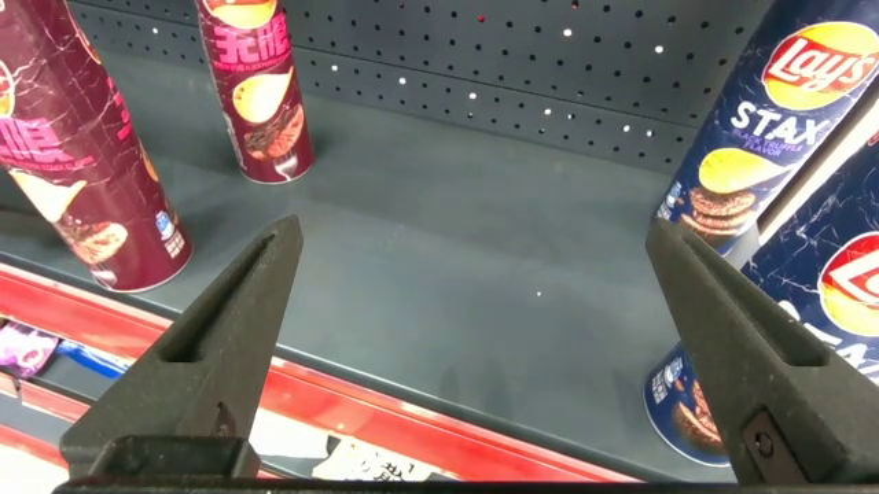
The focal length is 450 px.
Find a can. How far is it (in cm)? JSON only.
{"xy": [245, 34], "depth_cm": 29.7}
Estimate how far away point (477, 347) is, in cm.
29.2
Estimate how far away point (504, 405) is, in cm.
26.6
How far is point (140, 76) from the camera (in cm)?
51.3
